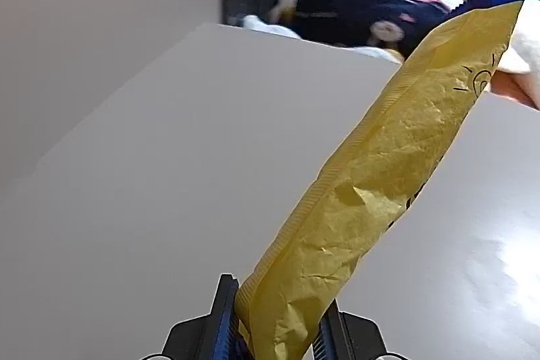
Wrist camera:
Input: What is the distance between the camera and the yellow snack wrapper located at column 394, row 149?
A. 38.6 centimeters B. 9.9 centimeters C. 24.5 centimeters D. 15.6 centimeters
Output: B. 9.9 centimeters
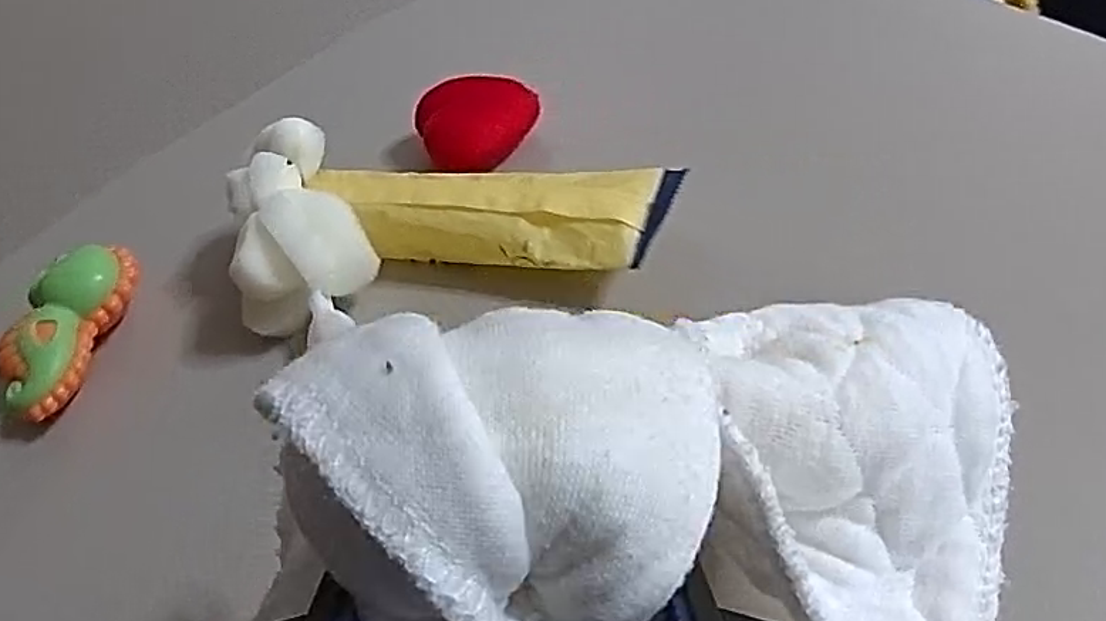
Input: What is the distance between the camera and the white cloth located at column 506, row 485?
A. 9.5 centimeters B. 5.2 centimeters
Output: A. 9.5 centimeters
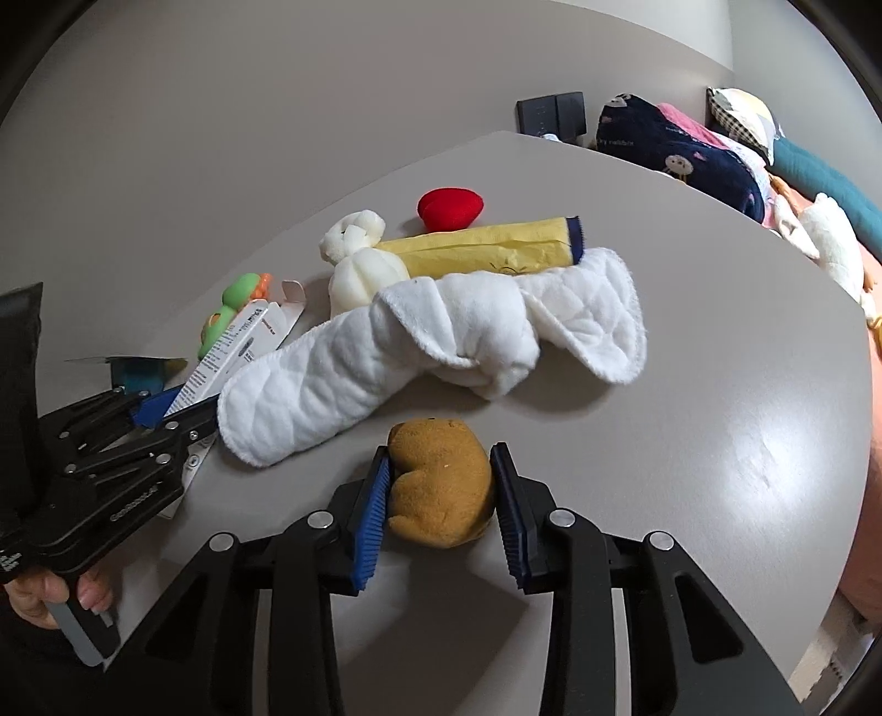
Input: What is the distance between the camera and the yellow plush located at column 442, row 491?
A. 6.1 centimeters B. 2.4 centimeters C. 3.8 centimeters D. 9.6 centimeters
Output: D. 9.6 centimeters
